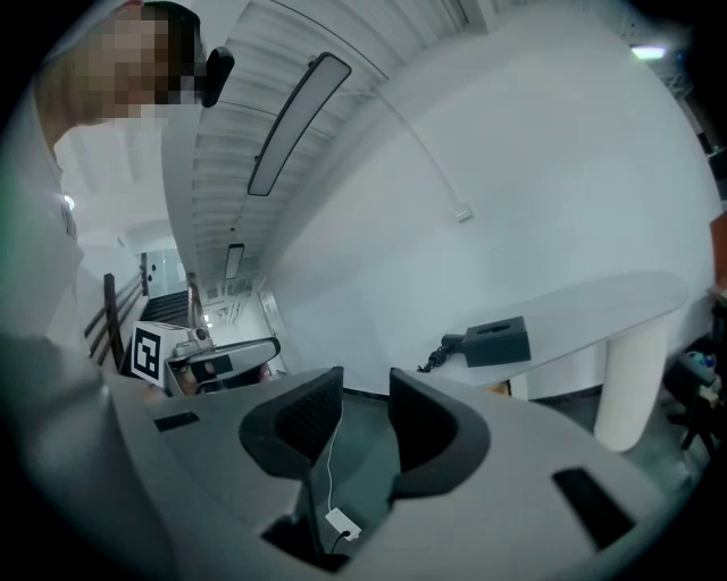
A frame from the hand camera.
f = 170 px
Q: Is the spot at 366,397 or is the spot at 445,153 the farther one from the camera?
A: the spot at 366,397
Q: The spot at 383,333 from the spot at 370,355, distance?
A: 31.9 centimeters
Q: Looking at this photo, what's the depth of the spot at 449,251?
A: 92.0 centimeters
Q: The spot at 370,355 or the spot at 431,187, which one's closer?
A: the spot at 431,187
